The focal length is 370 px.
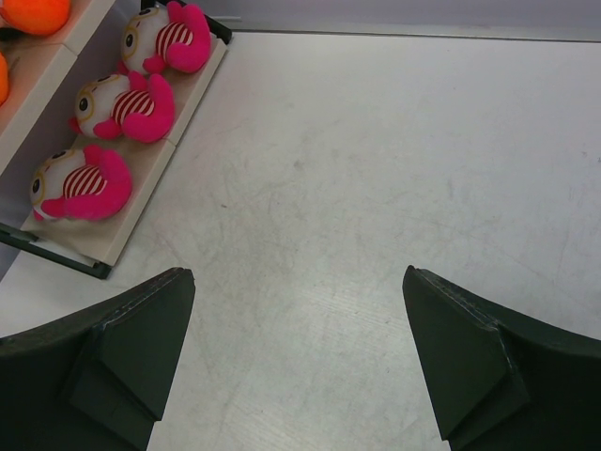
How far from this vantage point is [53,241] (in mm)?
629

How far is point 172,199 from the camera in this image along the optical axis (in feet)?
2.007

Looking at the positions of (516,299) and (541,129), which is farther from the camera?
(541,129)

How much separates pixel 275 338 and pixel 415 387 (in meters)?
0.170

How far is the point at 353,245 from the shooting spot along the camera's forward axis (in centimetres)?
47.1

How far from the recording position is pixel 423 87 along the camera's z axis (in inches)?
20.94

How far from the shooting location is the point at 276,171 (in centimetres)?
56.2

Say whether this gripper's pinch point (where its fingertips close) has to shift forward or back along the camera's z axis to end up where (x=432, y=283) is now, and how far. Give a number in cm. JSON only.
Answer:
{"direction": "back", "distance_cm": 3.0}

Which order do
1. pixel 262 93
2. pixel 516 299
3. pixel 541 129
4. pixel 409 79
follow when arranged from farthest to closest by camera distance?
pixel 262 93 → pixel 409 79 → pixel 541 129 → pixel 516 299

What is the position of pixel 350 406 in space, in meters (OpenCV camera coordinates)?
(0.057, 0.197, 0.398)

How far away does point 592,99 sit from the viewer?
44.1 centimetres

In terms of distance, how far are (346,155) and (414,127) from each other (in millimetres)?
101

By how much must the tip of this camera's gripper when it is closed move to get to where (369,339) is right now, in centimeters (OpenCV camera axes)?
(8.3, 11.2, 27.0)

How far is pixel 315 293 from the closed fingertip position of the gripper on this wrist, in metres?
0.321

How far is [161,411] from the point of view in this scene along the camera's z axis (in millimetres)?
118

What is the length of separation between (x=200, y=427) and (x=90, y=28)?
20.86 inches

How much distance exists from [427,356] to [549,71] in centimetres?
51.3

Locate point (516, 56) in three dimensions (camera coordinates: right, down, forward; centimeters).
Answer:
(29.8, -23.0, 50.1)

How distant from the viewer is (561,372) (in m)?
0.060

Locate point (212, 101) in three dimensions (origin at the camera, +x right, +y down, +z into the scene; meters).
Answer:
(-0.158, -0.226, 0.678)

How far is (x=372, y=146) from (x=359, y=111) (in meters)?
0.069

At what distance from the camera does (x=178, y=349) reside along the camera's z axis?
13.5 cm

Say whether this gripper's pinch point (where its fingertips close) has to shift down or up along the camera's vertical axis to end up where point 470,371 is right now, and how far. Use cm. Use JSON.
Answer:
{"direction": "down", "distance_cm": 1.8}

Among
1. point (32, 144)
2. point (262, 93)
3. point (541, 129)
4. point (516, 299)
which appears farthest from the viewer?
point (32, 144)

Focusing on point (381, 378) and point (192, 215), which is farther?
point (192, 215)

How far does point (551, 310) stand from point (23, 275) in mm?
814

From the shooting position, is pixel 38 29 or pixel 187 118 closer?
pixel 38 29
